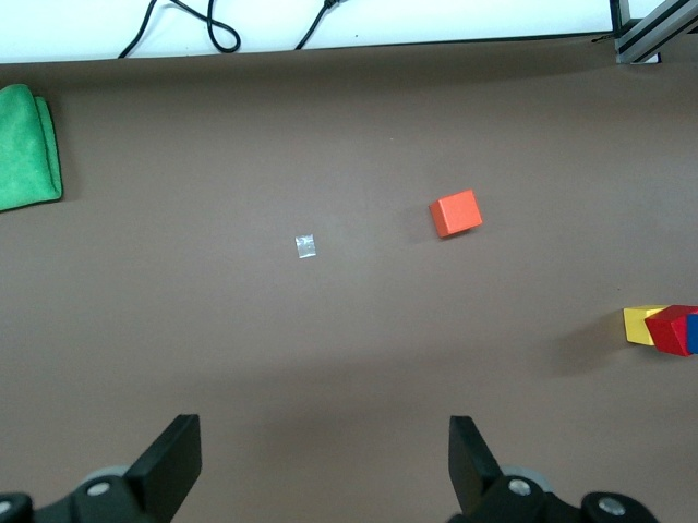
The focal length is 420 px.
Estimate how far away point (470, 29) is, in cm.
62.3
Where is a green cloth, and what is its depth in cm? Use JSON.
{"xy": [25, 148], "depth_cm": 55.6}
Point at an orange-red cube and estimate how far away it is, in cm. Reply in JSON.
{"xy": [454, 211], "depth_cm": 56.1}
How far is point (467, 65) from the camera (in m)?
0.620
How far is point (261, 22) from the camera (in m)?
0.604
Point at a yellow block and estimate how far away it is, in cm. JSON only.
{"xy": [641, 326], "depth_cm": 59.1}
